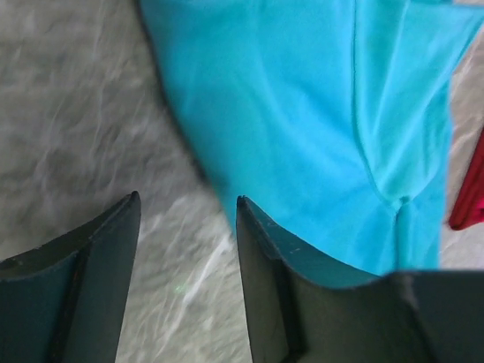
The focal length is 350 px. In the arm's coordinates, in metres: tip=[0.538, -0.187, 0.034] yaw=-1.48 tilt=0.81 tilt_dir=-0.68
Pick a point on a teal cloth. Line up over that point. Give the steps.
Teal cloth: pixel (306, 77)
Going straight down, the gripper lands at: (167, 189)
Error right in the picture: about 0.075 m
Error up in the picture: about 0.049 m
Picture right, in the arm's axes = (cos(yaw), sin(yaw)) = (cos(-1.48), sin(-1.48)) = (0.091, -0.996)
Picture up, in the arm's axes = (-sin(yaw), cos(yaw)) = (0.996, 0.091)
Move = error right * picture right + error up * picture up = 0.075 * (0.091, -0.996) + 0.049 * (0.996, 0.091) = (0.056, -0.070) m
New position = tip + move = (0.538, -0.187) + (0.056, -0.070) = (0.594, -0.257) m
Length of the move = sqrt(0.056^2 + (-0.070)^2) = 0.090 m
Lined up before moving (within 0.02 m)? 0.090 >= 0.02, so no
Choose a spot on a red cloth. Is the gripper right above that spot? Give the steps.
Red cloth: pixel (467, 214)
Going straight down, the gripper lands at: (167, 189)
Error right in the picture: about 0.413 m
Error up in the picture: about -0.130 m
Picture right, in the arm's axes = (cos(yaw), sin(yaw)) = (cos(-1.48), sin(-1.48)) = (0.091, -0.996)
Picture up, in the arm's axes = (-sin(yaw), cos(yaw)) = (0.996, 0.091)
Move = error right * picture right + error up * picture up = 0.413 * (0.091, -0.996) + (-0.130) * (0.996, 0.091) = (-0.092, -0.423) m
New position = tip + move = (0.538, -0.187) + (-0.092, -0.423) = (0.446, -0.610) m
Length of the move = sqrt((-0.092)^2 + (-0.423)^2) = 0.433 m
Lined up (within 0.02 m)? 0.433 >= 0.02, so no
